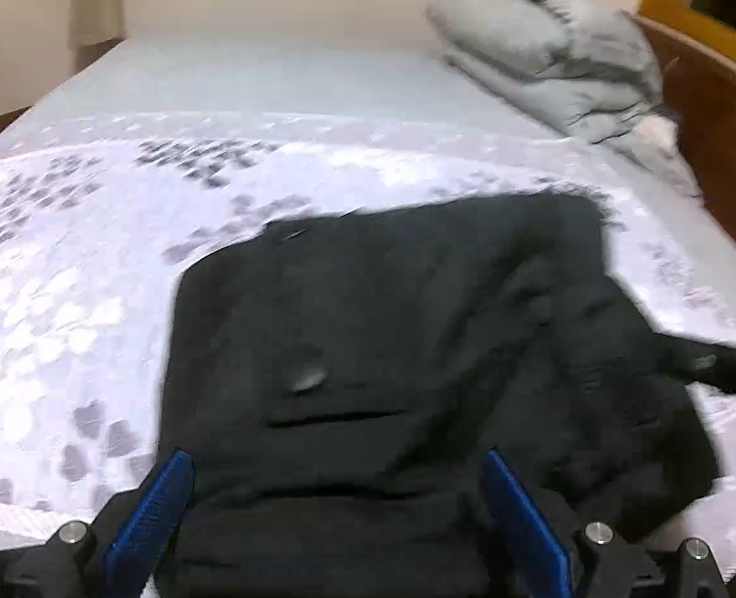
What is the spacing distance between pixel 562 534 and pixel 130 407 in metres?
0.215

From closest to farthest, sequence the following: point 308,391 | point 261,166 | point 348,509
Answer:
point 348,509 < point 308,391 < point 261,166

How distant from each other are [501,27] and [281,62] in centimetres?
63.0

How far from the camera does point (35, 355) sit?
0.192m

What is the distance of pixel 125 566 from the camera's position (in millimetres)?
55

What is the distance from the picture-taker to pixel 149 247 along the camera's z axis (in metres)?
0.291

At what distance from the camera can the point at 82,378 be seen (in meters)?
0.191

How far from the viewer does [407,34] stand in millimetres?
1705

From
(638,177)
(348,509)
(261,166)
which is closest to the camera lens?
(348,509)

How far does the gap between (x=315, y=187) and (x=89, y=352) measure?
29.0 cm

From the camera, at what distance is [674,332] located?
37.3 centimetres

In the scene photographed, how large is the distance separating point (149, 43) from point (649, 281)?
151.3 cm

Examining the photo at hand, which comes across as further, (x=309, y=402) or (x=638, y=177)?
(x=638, y=177)

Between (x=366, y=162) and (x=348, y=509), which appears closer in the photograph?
(x=348, y=509)

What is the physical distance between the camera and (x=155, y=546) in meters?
0.068

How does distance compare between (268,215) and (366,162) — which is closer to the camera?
(268,215)

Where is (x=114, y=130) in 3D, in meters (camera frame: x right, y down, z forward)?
(-0.378, -0.275, 0.478)

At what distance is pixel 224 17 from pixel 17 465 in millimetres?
2027

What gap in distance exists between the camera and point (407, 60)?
3.749 feet

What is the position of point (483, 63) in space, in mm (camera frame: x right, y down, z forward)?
(370, -747, 1051)

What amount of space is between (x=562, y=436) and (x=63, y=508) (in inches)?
9.15

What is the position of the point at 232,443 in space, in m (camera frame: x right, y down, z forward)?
(-0.040, 0.042, 0.107)

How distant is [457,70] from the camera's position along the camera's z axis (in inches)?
47.04
